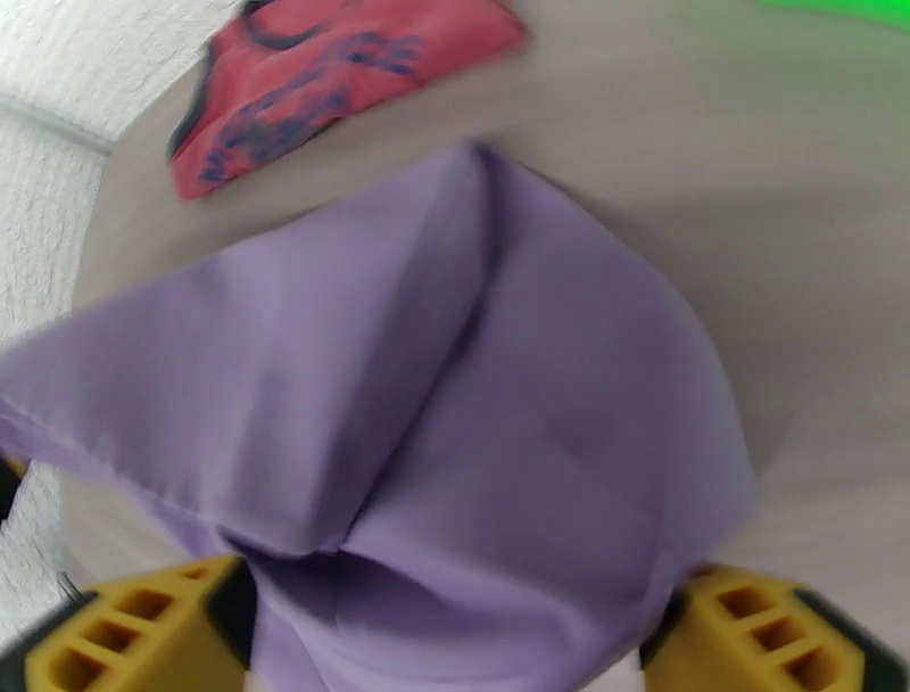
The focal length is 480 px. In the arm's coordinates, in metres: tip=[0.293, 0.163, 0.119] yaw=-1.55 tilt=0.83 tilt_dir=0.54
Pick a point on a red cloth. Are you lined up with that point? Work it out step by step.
Red cloth: at (291, 66)
Where the gripper would land if it went straight down: (582, 521)
Error right in the picture ≈ -0.170 m
Error up in the picture ≈ 0.297 m
Picture right, in the arm's axes = (cos(yaw), sin(yaw)) = (cos(-1.55), sin(-1.55)) = (0.021, -1.000)
Picture up, in the arm's axes = (-sin(yaw), cos(yaw)) = (1.000, 0.021)
Move = error right × picture right + error up × picture up = -0.170 × (0.021, -1.000) + 0.297 × (1.000, 0.021) = (0.293, 0.176) m
Goal = tip + move = (0.293, 0.163) + (0.293, 0.176) = (0.586, 0.339) m
Distance to move = √(0.293² + 0.176²) = 0.342 m
Lined up (within 0.02 m)? 0.342 ≥ 0.02, so no
